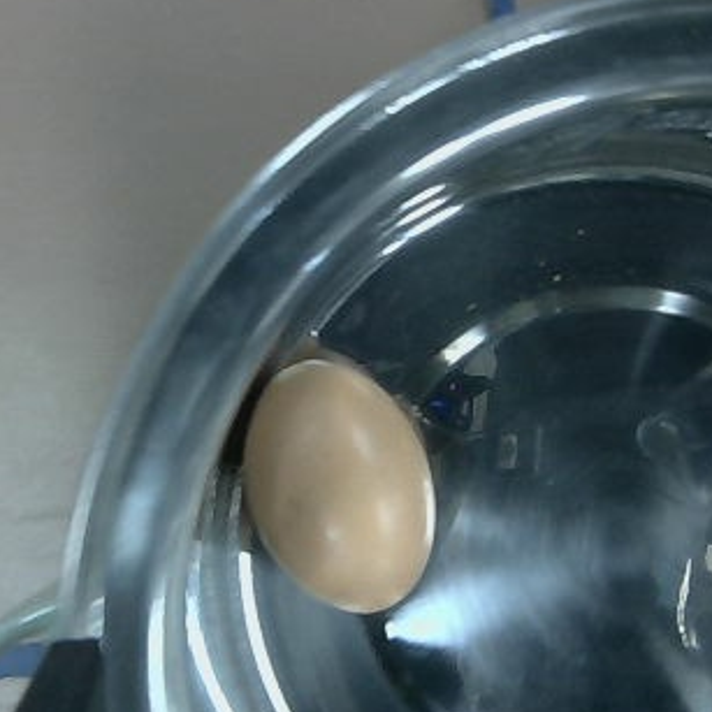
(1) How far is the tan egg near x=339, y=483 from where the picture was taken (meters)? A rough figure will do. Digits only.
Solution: 0.25
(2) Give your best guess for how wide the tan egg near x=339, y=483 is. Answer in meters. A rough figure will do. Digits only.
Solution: 0.05
